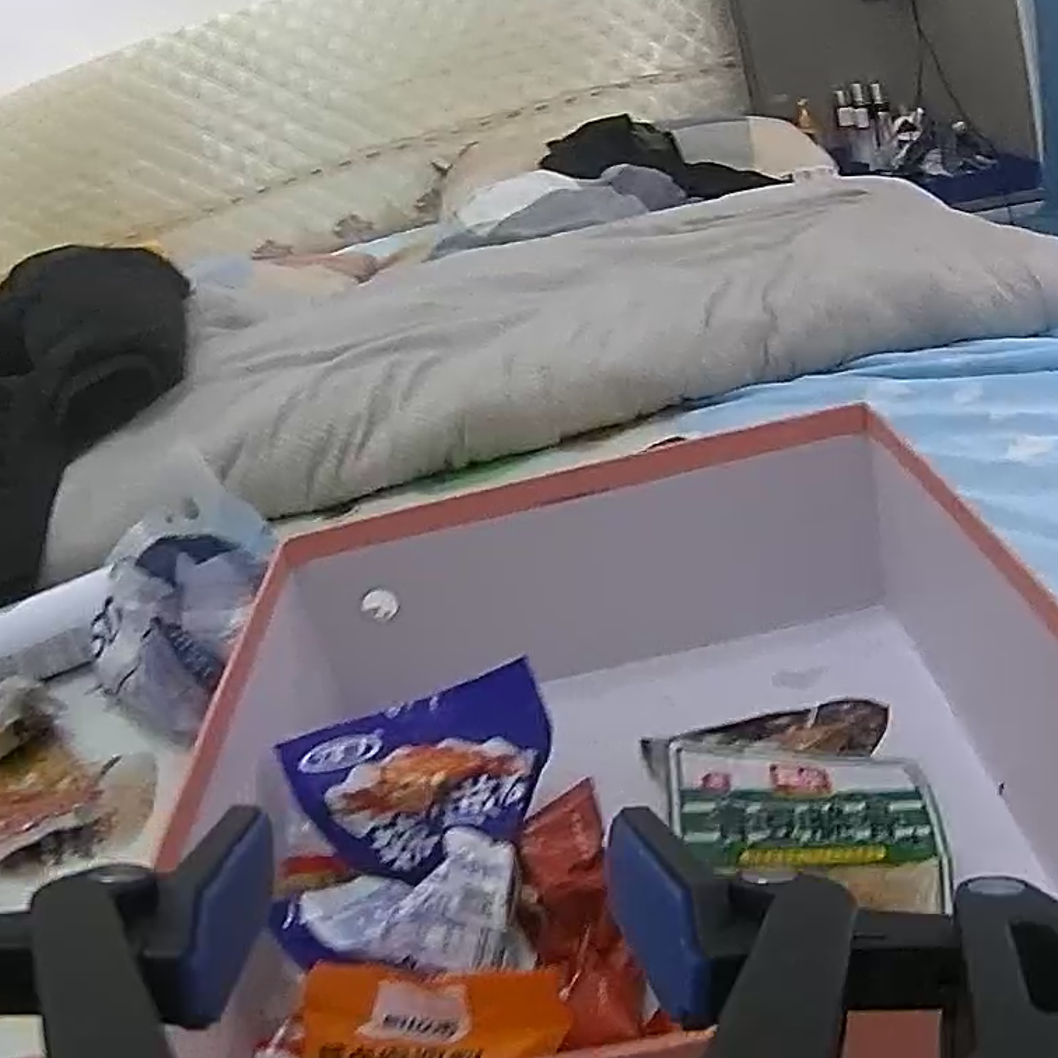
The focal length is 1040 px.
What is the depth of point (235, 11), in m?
1.780
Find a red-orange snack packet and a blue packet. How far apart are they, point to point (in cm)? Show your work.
Red-orange snack packet: pixel (371, 1020), depth ≈ 30.6 cm
Blue packet: pixel (388, 780), depth ≈ 39.6 cm
Difference in the image plane ≈ 6.2 cm
Depth difference = 39.6 − 30.6 = 9.0 cm
Straight-line distance = √(difference in the image plane² + depth difference²) = √(6.2² + 9.0²) = 10.9 cm
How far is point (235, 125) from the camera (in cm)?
186.3
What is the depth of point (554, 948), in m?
0.346
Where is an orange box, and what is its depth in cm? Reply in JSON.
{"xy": [776, 566], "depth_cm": 50.9}
